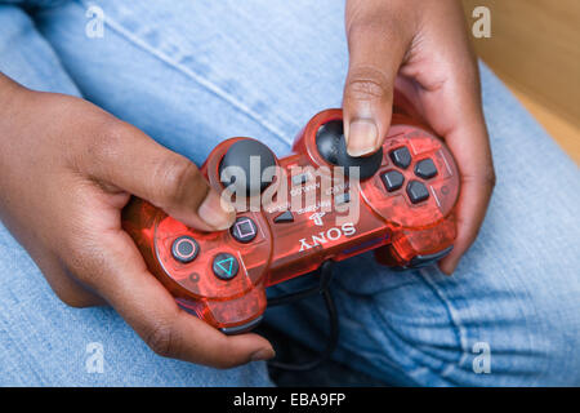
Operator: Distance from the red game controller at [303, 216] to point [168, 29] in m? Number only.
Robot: 0.130
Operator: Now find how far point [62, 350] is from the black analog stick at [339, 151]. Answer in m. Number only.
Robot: 0.149
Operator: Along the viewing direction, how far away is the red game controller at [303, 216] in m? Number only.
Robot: 0.349
